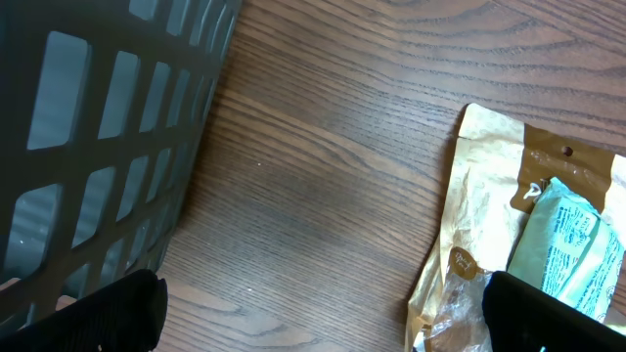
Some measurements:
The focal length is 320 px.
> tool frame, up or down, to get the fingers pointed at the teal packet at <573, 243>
down
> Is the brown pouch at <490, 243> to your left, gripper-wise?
No.
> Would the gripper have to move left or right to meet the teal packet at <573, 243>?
right
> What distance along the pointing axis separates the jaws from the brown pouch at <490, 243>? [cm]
9.9
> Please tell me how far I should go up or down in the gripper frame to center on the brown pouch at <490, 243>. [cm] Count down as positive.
6.0
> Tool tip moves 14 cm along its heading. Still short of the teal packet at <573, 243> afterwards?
No.
